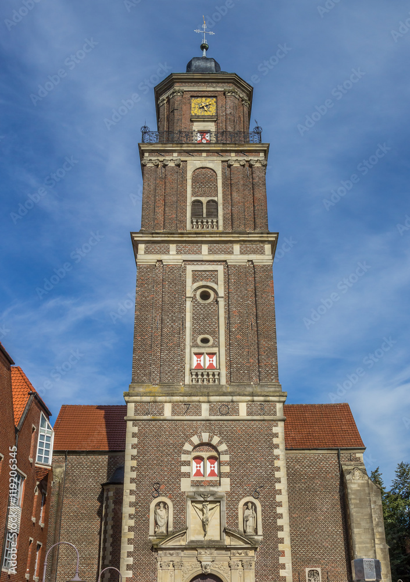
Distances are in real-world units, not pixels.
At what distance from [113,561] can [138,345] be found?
31.0ft

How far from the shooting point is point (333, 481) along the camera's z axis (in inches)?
1142

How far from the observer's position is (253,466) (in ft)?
78.4

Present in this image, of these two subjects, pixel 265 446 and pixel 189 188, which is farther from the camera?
pixel 189 188

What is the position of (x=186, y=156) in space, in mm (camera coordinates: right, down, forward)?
(-879, -6539, 30766)

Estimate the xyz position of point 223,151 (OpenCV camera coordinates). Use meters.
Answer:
(0.91, -6.83, 30.92)

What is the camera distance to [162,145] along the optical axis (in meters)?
30.8

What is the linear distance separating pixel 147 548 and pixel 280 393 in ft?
25.2

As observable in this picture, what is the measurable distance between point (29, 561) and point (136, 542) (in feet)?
20.1

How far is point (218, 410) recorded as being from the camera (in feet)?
81.5

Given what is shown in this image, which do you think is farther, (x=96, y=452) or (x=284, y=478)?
(x=96, y=452)

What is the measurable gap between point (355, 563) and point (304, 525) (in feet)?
43.7

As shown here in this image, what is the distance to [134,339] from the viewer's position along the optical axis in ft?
87.0

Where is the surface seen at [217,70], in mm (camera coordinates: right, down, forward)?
(709, -12226, 34938)

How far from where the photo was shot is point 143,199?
1171 inches

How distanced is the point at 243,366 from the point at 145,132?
13.1 metres

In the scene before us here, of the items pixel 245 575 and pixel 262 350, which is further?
pixel 262 350

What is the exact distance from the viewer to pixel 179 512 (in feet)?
75.7

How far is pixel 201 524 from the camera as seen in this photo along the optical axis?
2291 centimetres

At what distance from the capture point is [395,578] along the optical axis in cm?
3925

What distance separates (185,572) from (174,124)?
20842mm
